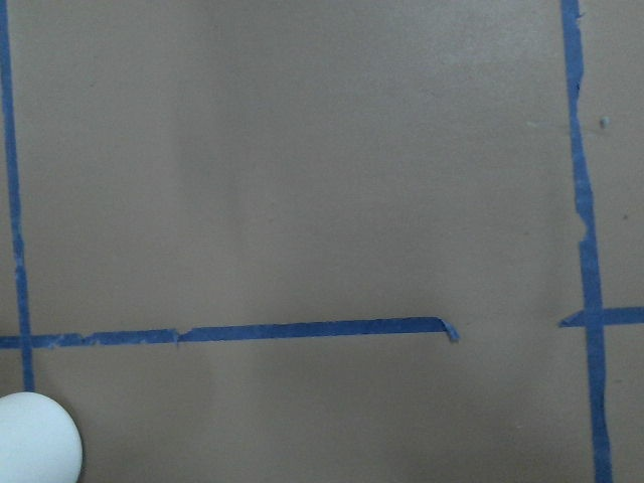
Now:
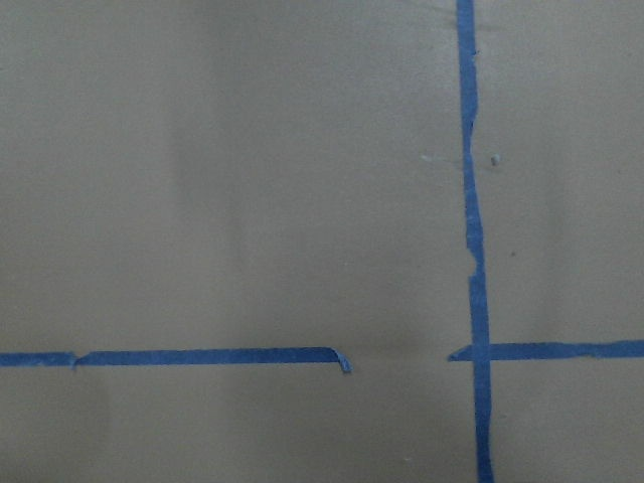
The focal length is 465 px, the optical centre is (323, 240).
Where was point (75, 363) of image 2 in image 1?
[178, 340]
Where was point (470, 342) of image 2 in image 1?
[582, 307]
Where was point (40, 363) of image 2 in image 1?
[144, 341]
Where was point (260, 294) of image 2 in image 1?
[362, 266]
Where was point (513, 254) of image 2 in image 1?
[625, 217]
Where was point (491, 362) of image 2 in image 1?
[604, 327]
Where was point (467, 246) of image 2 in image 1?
[576, 210]
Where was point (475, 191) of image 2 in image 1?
[583, 155]
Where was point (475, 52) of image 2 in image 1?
[579, 15]
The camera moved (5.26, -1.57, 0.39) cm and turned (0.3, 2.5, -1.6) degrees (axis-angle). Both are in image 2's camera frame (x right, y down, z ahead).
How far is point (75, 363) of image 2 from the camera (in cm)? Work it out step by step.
Same point in image 1: (178, 340)
Lens distortion: small
Without the rotation = (178, 340) rotated by (-0.3, -2.5, 1.6) degrees = (152, 340)
Disparity in x = 152 − 75 = 77 px
Pixels from centre = 152 − 323 = -171 px
Depth = (focal length × move right − pixels from centre × move ahead) ÷ disparity = (465 × 5.26 − (-171) × 0.39) ÷ 77 = (2445.9 − (-66.69)) ÷ 77 = 2512.59 ÷ 77 = 32.6 cm
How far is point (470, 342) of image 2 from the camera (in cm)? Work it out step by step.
Same point in image 1: (582, 307)
Lens distortion: small
Without the rotation = (582, 307) rotated by (-0.3, -2.5, 1.6) degrees = (554, 315)
Disparity in x = 554 − 470 = 84 px
Pixels from centre = 554 − 323 = 231 px
Depth = (focal length × move right − pixels from centre × move ahead) ÷ disparity = (465 × 5.26 − 231 × 0.39) ÷ 84 = (2445.9 − 90.09) ÷ 84 = 2355.81 ÷ 84 = 28.0 cm
